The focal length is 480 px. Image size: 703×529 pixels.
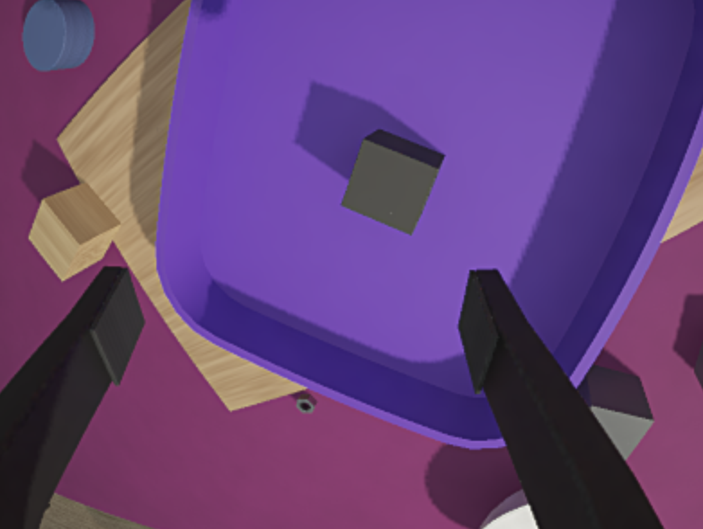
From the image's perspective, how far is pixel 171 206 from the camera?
0.253m

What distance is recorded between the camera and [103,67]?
278 mm

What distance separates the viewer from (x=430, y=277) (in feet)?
0.873

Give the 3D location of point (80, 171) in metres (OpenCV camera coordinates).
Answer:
(-0.207, -0.067, 0.317)

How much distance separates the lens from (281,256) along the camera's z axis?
0.947ft

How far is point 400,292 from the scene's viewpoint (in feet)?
0.903

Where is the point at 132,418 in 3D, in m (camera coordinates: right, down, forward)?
(-0.216, 0.158, 0.426)

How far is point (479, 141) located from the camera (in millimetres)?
228

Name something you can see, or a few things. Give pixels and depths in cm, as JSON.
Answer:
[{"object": "cube", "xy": [72, 229], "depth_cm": 28.6}, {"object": "tray", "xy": [448, 51], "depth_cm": 21.4}, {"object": "cylinder", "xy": [58, 33], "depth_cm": 24.5}, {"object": "block", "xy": [392, 180], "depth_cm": 21.5}, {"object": "nut", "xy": [306, 407], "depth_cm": 33.8}]

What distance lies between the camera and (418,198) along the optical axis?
215 mm

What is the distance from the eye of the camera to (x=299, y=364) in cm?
28.0

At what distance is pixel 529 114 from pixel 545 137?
0.047ft
